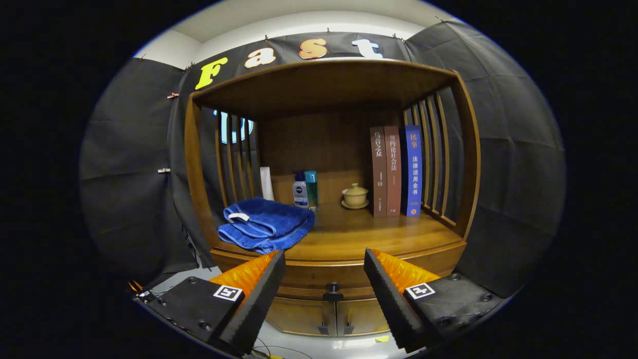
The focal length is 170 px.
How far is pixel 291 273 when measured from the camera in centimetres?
25.8

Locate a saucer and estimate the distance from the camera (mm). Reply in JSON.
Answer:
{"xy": [355, 206], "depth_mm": 496}

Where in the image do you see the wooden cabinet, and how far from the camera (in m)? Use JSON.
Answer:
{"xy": [331, 260], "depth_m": 0.259}

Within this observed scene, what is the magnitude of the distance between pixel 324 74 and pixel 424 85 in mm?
229

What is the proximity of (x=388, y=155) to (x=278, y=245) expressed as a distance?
340 mm

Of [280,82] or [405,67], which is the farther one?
[280,82]

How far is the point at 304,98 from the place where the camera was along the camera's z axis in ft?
1.309

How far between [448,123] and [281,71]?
900 mm

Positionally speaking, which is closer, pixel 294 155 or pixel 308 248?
pixel 308 248

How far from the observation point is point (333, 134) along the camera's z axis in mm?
564

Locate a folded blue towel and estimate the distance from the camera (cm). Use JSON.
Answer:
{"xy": [267, 224], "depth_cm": 31.2}

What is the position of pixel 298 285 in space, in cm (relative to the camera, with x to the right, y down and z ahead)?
(-4.1, 23.3, 26.2)

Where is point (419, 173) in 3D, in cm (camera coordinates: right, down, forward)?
(25.3, -1.8, 37.1)

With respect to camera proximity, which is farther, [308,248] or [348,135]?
[348,135]

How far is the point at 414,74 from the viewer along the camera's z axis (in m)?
0.225

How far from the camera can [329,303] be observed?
0.243 meters

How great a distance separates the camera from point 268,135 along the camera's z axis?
1.960 feet

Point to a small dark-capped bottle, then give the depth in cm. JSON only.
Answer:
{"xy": [300, 190], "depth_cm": 55.6}

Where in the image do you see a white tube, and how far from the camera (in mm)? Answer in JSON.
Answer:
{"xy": [267, 183], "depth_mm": 535}

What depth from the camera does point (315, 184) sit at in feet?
1.696

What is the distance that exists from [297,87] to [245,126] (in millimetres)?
265

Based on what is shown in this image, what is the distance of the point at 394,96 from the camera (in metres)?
0.378
